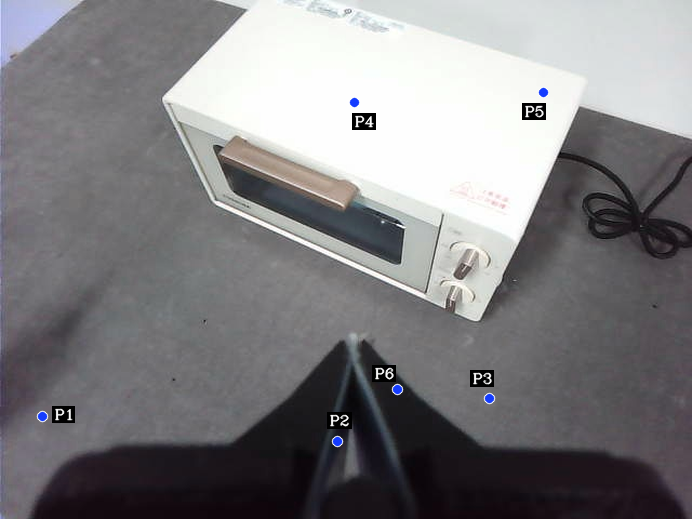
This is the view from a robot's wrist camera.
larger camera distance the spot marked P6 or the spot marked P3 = spot marked P3
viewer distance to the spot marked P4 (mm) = 459
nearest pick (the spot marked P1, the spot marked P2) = spot marked P2
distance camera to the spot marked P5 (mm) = 459
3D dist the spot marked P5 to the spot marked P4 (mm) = 177
